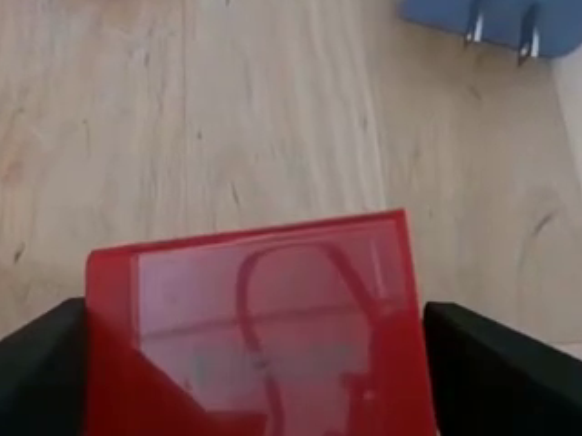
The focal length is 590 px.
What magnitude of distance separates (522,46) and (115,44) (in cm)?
9.8

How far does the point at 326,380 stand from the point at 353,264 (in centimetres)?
1.7

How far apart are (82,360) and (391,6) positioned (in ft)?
0.39

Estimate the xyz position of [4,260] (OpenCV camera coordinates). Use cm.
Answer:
(-6.2, 0.9, 12.0)

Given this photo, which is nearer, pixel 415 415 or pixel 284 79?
pixel 415 415

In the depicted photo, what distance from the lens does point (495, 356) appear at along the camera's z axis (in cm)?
8.5

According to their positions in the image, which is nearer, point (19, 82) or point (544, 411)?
point (544, 411)

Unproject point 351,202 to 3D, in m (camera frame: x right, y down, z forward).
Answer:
(0.013, -0.004, 0.139)

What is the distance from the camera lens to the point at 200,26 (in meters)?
0.15

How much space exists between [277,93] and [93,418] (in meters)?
0.09

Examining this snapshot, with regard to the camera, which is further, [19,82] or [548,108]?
[548,108]

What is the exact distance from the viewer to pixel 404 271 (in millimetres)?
90

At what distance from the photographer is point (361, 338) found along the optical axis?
0.287 ft

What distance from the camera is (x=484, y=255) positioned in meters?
0.14

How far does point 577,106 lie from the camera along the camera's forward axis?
0.16 m

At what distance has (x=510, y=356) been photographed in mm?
84

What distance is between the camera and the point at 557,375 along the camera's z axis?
78 mm

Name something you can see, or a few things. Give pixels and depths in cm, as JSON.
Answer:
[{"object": "glossy red block", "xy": [251, 367], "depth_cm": 8.7}]
